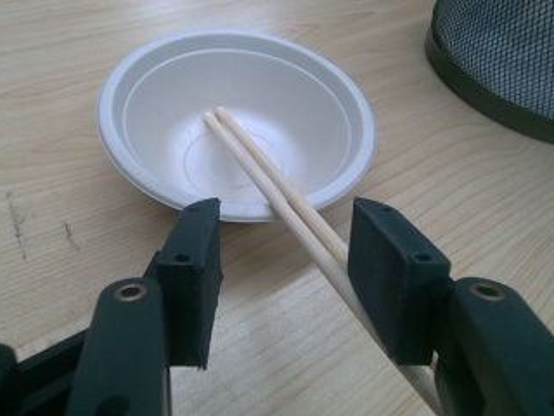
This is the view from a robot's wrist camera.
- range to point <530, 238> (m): 0.224
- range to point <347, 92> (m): 0.202
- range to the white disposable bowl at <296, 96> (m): 0.215
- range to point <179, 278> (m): 0.074
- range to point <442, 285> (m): 0.077
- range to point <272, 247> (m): 0.189
